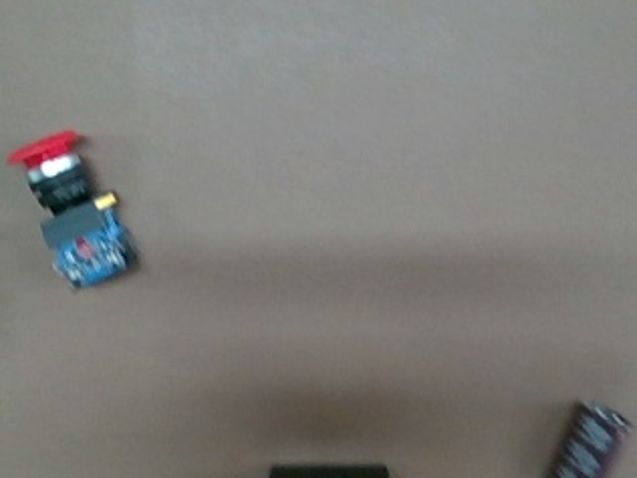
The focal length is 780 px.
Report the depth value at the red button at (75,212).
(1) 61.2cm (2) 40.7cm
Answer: (2)
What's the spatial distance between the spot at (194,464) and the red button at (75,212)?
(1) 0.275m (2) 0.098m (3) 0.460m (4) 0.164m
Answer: (4)
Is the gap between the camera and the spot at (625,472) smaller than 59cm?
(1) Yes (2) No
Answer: (1)
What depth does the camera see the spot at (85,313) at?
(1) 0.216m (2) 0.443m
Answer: (2)
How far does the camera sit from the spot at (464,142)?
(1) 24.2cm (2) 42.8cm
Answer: (2)
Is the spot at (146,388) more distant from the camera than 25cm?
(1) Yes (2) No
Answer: (1)
